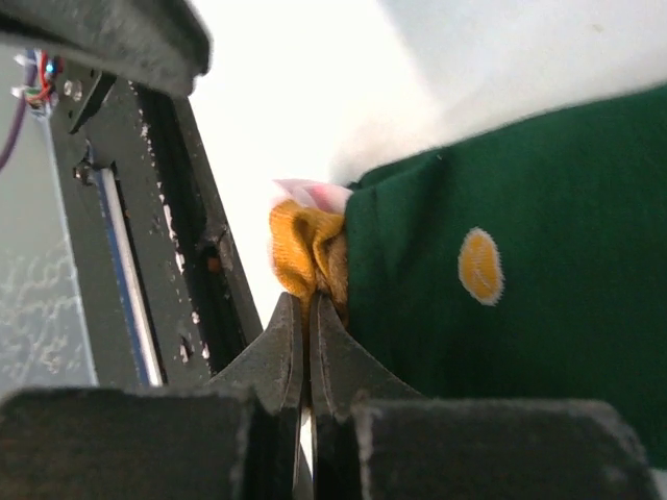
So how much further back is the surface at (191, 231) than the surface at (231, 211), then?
3.2 cm

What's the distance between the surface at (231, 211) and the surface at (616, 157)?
14.8 cm

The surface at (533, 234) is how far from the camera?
11.5 cm

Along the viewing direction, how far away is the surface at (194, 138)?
24.8 cm

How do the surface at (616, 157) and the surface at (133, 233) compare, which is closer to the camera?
the surface at (616, 157)

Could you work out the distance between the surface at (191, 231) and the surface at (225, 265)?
2.6 cm

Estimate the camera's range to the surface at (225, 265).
23.1 cm

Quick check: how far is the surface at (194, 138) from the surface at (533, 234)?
19.4 cm

